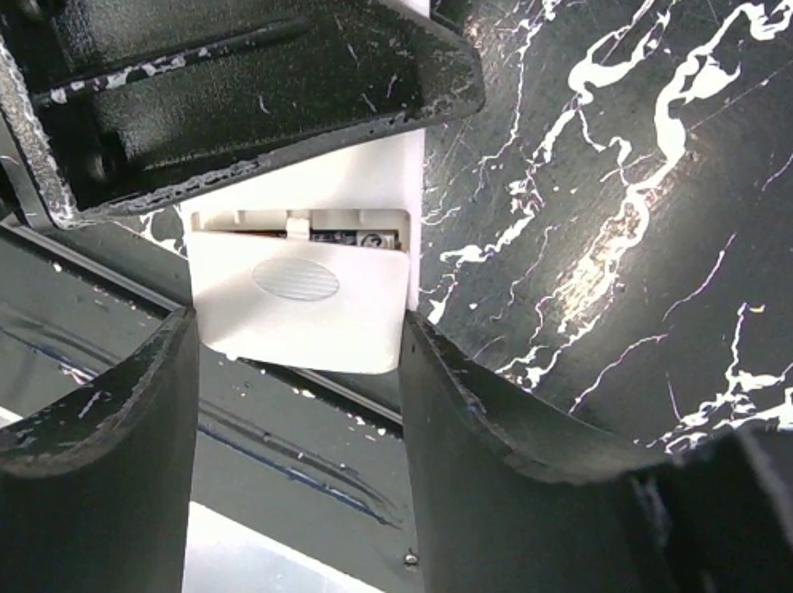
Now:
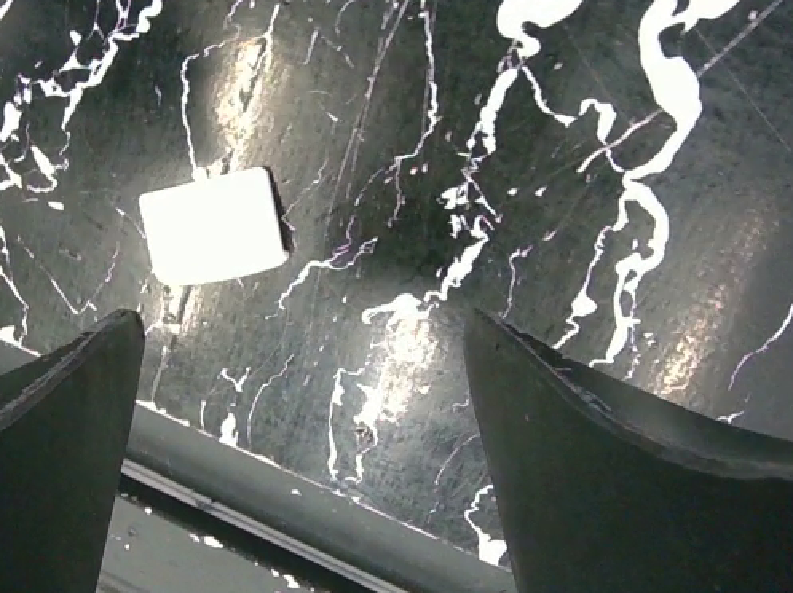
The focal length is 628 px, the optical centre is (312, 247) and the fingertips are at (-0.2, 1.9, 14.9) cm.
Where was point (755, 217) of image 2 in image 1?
[700, 222]
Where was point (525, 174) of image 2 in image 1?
[566, 178]
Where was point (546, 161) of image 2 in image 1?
[581, 172]
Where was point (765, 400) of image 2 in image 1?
[681, 329]
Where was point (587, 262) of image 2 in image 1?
[594, 238]
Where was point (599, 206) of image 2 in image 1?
[609, 204]
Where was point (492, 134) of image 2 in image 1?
[550, 150]
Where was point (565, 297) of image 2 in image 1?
[576, 257]
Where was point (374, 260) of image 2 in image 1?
[455, 221]
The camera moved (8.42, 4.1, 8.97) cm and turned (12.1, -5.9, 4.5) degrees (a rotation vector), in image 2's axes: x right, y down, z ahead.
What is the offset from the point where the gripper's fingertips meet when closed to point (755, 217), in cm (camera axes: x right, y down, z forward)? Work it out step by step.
In image 1: (700, 222)
Lens distortion: small
Corrected for the turn = (700, 222) rotated by (-12.1, 5.9, -4.5) degrees = (802, 323)
Disparity in y = 323 - 217 = 106 px
Pixels from centre = 323 - 247 = 76 px
Depth = (focal length * move down - pixels from centre * move ahead) / disparity = (628 * 4.1 - 76 * 8.97) / 106 = (2574.8 - 681.72) / 106 = 1893.08 / 106 = 17.9 cm
Right of the camera: about 12.9 cm
Down from the camera: about -0.9 cm
Offset = (right, down, depth) - fingertips = (12.9, -0.9, 17.9) - (-0.2, 1.9, 14.9) = (13.1, -2.8, 3.0) cm
Is that point where the fingertips would close? no
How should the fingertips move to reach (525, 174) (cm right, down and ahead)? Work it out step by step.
In image 1: (566, 178)
Lens distortion: small
Corrected for the turn = (566, 178) rotated by (-12.1, 5.9, -4.5) degrees = (642, 288)
Disparity in x = 642 - 525 = 117 px
Pixels from centre = 642 - 312 = 330 px
Depth = (focal length * move right - pixels from centre * move ahead) / disparity = (628 * 8.42 - 330 * 8.97) / 117 = (5287.76 - 2960.1) / 117 = 2327.66 / 117 = 19.9 cm
Right of the camera = (x - centre x) * depth / focal length = (525 - 312) * 19.9 / 628 = 6.7 cm
Down from the camera = (y - centre y) * depth / focal length = (174 - 247) * 19.9 / 628 = -2.3 cm
Offset = (right, down, depth) - fingertips = (6.7, -2.3, 19.9) - (-0.2, 1.9, 14.9) = (6.9, -4.2, 5.0) cm
Is that point where the fingertips would close? no
